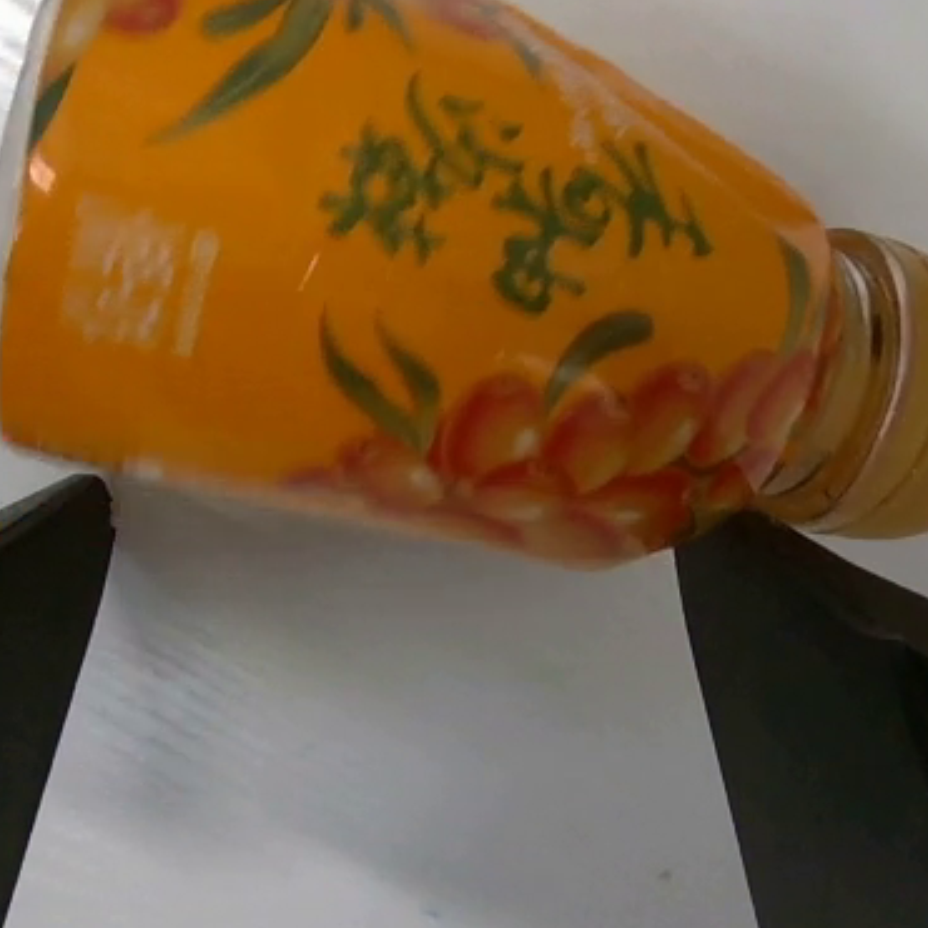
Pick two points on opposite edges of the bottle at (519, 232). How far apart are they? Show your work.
Real size ~ 5.2 cm
Edges: (444, 535), (567, 44)
Size in the image = sqrt((567 - 444)**2 + (535 - 44)**2) = 506 px
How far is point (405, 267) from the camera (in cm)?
8.7
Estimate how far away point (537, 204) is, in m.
0.090
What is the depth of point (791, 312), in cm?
10.1
